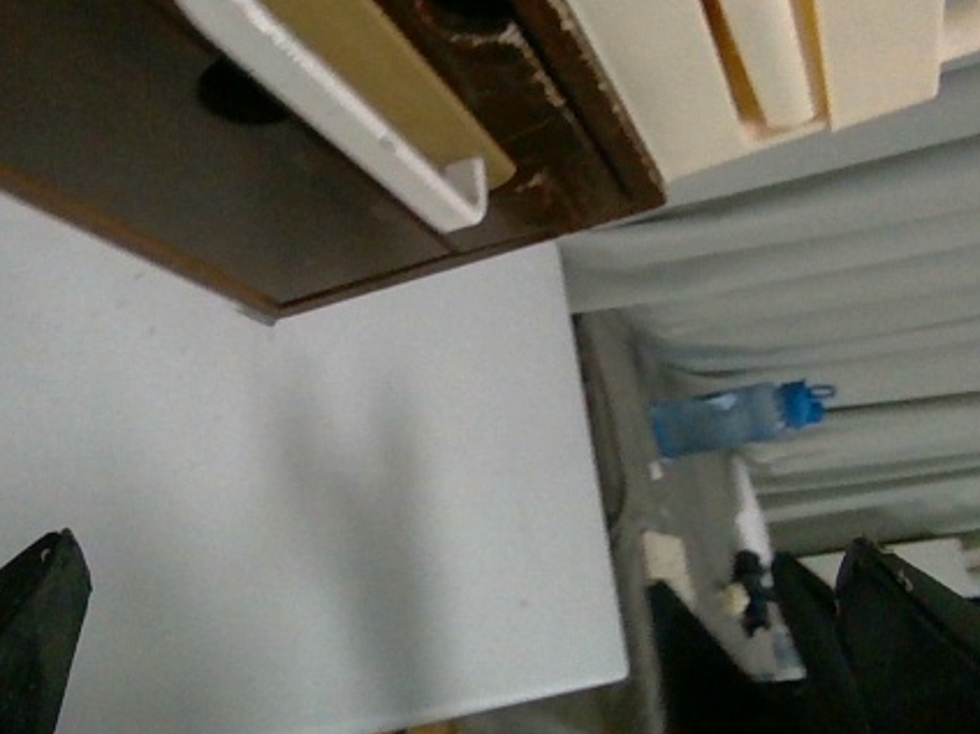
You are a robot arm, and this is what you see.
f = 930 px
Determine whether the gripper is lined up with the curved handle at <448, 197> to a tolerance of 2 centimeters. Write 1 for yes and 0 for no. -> 0
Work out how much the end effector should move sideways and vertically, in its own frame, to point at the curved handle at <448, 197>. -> 2.1 centimeters to the right; 4.1 centimeters down
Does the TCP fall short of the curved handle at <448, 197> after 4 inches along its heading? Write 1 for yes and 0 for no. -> 1
